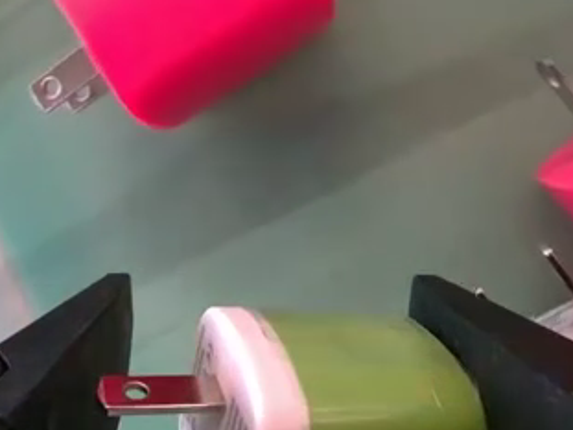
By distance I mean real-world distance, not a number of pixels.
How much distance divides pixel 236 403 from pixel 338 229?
2.44 inches

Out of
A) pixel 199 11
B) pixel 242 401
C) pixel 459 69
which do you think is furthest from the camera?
pixel 459 69

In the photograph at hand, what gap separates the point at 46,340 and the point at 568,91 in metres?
0.105

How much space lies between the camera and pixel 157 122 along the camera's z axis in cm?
10.7

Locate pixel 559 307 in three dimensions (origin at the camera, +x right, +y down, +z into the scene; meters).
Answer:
(0.054, 0.018, 0.127)

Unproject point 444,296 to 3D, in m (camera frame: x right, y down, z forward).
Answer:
(0.025, 0.013, 0.099)

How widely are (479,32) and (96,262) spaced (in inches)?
3.87

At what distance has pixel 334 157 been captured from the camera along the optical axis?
0.428 ft

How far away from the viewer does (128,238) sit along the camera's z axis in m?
0.138

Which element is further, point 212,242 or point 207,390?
point 212,242

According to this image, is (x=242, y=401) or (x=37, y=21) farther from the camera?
(x=37, y=21)

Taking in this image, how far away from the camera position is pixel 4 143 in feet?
0.458

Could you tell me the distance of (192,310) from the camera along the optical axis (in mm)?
138

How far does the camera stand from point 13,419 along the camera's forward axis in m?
0.058

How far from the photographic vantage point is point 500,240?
12.7cm

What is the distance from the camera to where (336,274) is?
133 mm

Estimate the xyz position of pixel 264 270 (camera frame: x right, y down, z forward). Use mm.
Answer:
(-5, 12, 135)

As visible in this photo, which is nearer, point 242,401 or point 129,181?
point 242,401

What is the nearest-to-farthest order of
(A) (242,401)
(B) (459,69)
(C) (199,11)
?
1. (A) (242,401)
2. (C) (199,11)
3. (B) (459,69)

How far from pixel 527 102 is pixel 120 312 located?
89 millimetres

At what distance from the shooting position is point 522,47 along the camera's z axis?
124 mm

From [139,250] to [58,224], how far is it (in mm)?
22
